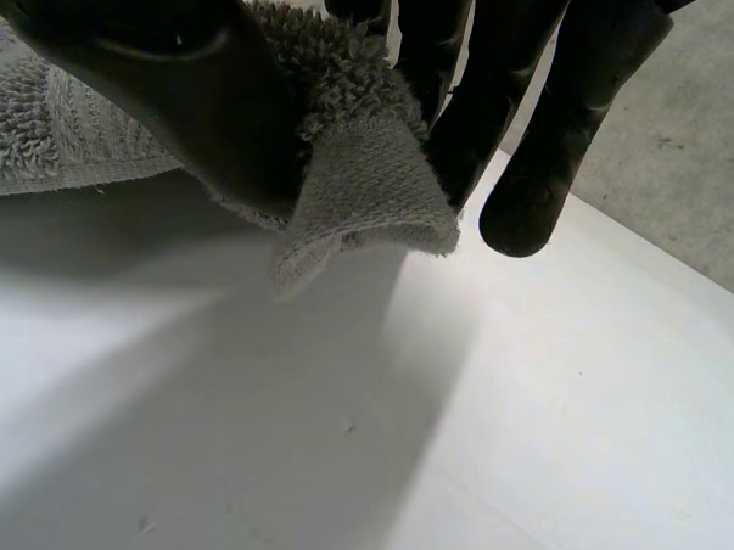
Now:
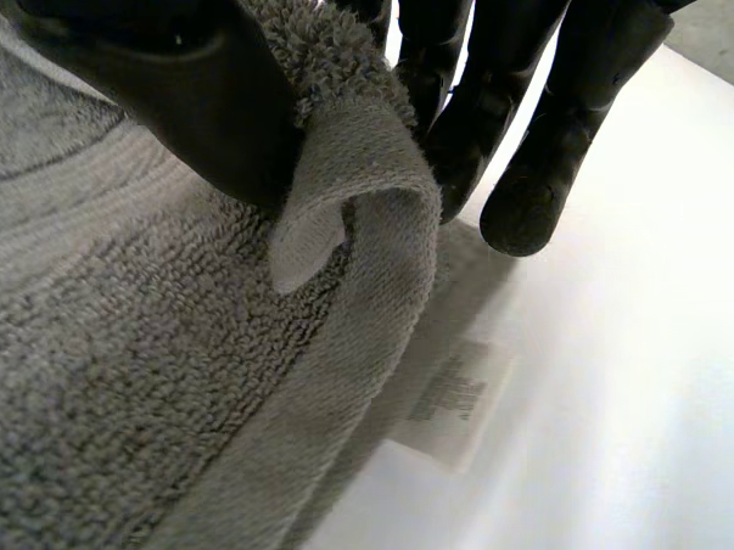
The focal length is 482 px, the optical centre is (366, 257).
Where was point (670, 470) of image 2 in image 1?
[666, 459]
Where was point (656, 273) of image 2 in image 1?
[613, 333]
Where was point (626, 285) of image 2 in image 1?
[597, 338]
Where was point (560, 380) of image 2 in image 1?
[579, 395]
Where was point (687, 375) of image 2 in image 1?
[654, 399]
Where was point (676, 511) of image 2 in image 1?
[679, 486]
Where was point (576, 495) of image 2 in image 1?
[615, 470]
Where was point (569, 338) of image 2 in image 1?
[574, 368]
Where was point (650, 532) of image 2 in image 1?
[668, 498]
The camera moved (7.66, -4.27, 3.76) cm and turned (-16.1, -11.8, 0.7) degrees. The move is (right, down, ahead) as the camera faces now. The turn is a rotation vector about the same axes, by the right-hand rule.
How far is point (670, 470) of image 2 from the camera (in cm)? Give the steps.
Match in image 1: (666, 459)
Lens distortion: small
With the camera's turn undone = (666, 459) rotated by (16.1, 11.8, -0.7) degrees = (795, 328)
Shift in y = 328 - 470 = -142 px
Pixels from centre = 328 - 257 = 71 px
Depth = (focal length · move down - pixels from centre · move ahead) / shift = (482 · (-4.27) - 71 · 3.76) / (-142) = (-2058.14 - 266.96) / (-142) = -2325.1 / (-142) = 16.4 cm
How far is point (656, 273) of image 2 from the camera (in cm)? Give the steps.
Match in image 1: (613, 333)
Lens distortion: small
With the camera's turn undone = (613, 333) rotated by (16.1, 11.8, -0.7) degrees = (754, 193)
Shift in x = 754 - 656 = 98 px
Pixels from centre = 754 - 366 = 388 px
Depth = (focal length · move right - pixels from centre · move ahead) / shift = (482 · 7.66 - 388 · 3.76) / 98 = (3692.12 - 1458.88) / 98 = 2233.24 / 98 = 22.8 cm
